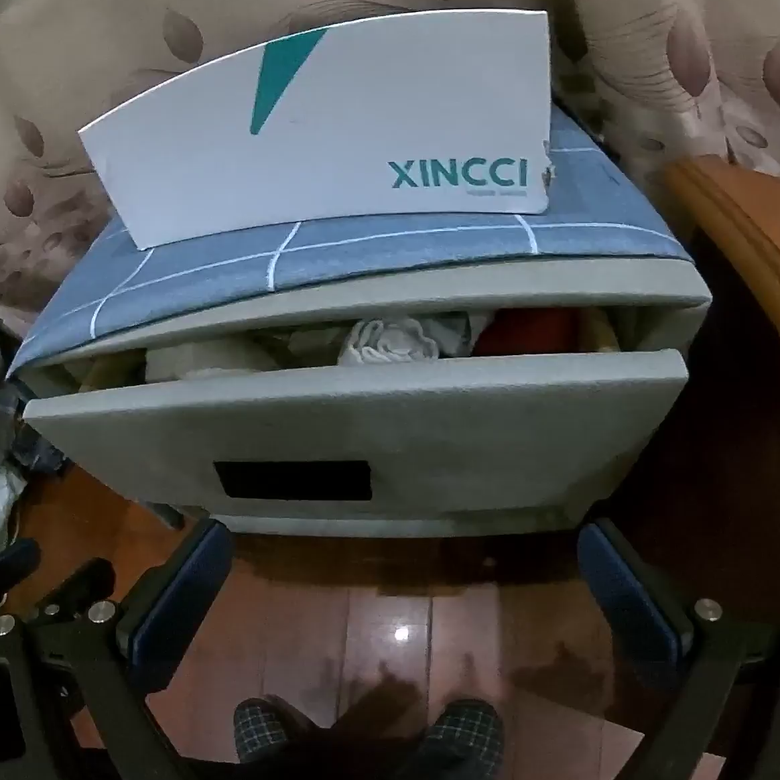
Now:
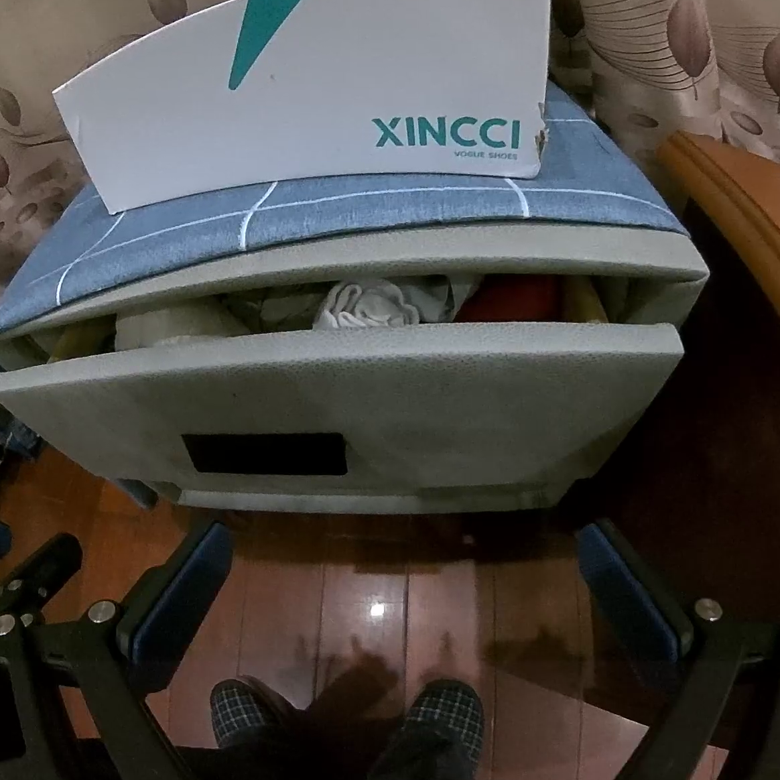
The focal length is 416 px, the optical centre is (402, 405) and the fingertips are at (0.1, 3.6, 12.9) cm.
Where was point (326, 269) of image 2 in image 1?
[350, 308]
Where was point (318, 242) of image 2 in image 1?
[343, 283]
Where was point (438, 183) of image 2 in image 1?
[453, 222]
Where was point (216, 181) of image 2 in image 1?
[242, 220]
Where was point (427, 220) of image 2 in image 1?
[442, 260]
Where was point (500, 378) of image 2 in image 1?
[516, 407]
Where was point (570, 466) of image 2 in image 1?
[587, 487]
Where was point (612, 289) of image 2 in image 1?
[623, 318]
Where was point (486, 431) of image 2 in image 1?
[503, 457]
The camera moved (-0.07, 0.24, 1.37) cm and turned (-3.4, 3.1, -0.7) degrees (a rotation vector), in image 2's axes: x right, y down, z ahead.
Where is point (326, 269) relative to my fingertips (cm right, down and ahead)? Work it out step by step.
Same point in image 1: (350, 308)
Lens distortion: too large to triangulate
Estimated depth ≈ 17.9 cm
Right of the camera ≈ -3.5 cm
Down from the camera ≈ -6.1 cm
From the fingertips = (right, down, depth) - fingertips = (-3.5, -6.1, 17.9) - (0.1, 3.6, 12.9) = (-3.6, -9.7, 5.0) cm
Between the fingers? no
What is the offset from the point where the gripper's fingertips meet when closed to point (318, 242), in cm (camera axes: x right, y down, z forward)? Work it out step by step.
Same point in image 1: (343, 283)
Lens distortion: too large to triangulate
Estimated depth ≈ 18.3 cm
Right of the camera ≈ -4.0 cm
Down from the camera ≈ -7.7 cm
From the fingertips = (right, down, depth) - fingertips = (-4.0, -7.7, 18.3) - (0.1, 3.6, 12.9) = (-4.1, -11.3, 5.4) cm
Between the fingers? no
